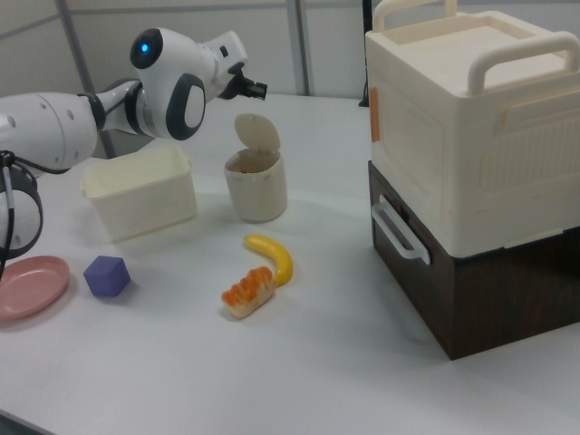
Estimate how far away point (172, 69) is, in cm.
90.6
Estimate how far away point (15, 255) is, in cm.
64.1
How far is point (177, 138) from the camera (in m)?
0.954
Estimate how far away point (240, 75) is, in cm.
106.9
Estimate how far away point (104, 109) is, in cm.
93.6
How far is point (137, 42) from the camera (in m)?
0.908
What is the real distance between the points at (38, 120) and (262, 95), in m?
0.494
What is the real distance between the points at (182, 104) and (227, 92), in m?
0.161
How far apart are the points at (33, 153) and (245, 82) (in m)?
0.486
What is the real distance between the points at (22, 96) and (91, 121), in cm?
9.2
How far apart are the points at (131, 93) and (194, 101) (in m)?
0.114
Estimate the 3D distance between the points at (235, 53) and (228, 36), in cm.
3.7
